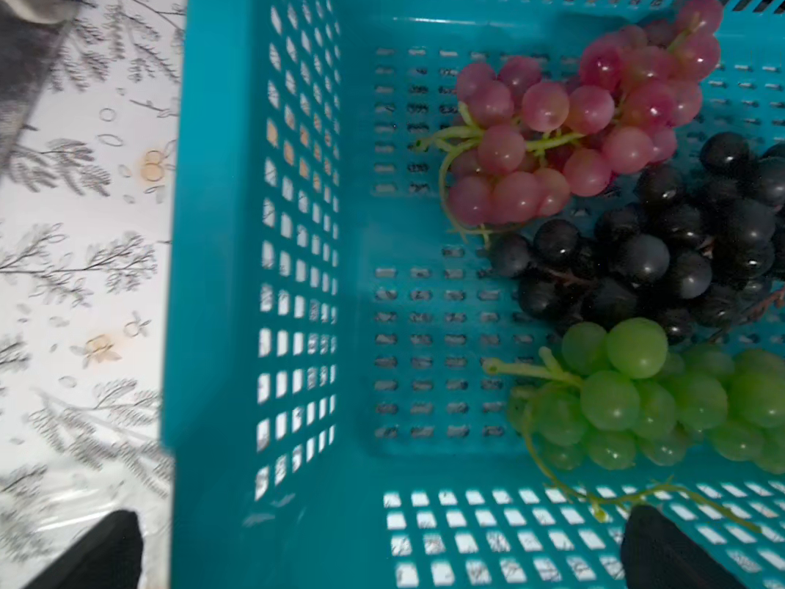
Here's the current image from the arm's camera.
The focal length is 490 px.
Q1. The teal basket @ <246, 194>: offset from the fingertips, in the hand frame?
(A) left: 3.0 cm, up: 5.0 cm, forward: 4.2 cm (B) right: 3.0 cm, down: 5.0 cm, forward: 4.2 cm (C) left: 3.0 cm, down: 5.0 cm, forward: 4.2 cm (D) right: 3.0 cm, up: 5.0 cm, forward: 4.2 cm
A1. (A)

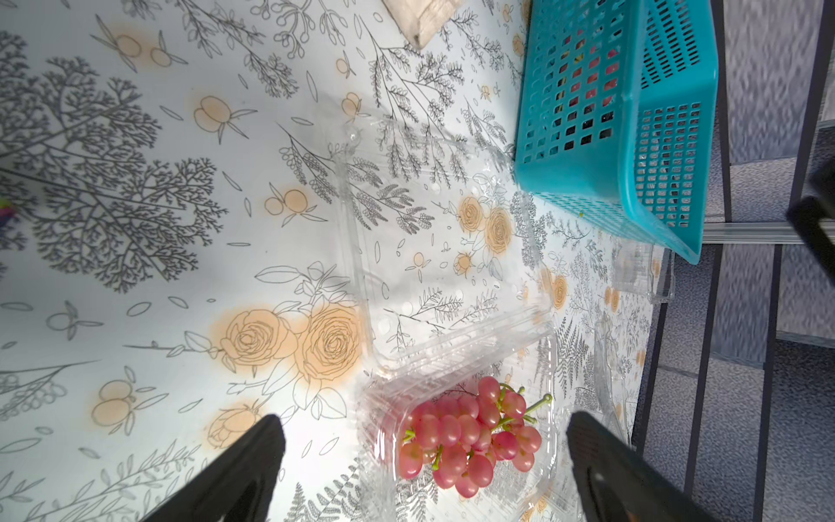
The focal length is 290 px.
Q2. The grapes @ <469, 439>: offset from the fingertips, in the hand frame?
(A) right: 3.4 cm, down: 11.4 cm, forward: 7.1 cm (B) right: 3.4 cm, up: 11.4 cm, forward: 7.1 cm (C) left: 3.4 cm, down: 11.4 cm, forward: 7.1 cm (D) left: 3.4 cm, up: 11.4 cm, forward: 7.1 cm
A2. (A)

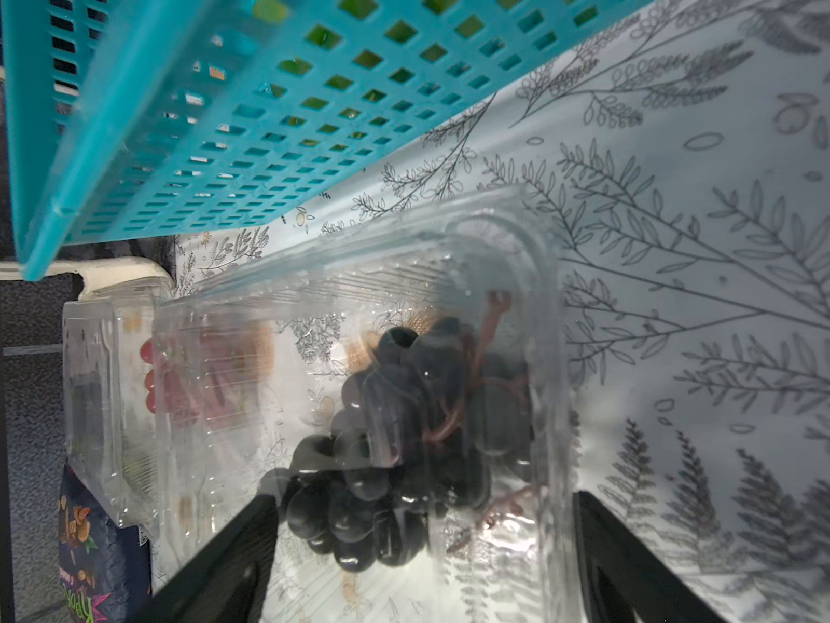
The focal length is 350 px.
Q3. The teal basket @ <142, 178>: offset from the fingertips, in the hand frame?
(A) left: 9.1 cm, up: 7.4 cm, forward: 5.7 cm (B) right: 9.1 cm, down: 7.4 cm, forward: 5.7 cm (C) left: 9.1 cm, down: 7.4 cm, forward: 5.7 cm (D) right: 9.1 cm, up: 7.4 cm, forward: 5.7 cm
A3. (A)

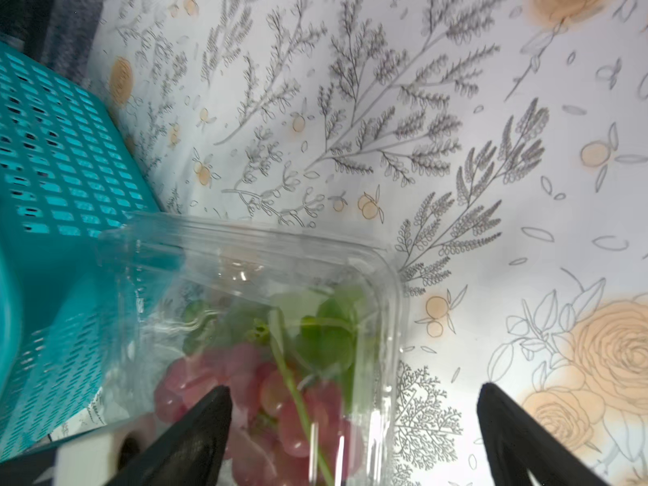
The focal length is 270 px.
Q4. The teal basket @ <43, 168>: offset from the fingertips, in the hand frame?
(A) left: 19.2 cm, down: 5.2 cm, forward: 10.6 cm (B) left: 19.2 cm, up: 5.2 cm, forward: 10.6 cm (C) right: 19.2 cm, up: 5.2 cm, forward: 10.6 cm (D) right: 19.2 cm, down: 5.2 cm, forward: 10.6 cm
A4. (B)

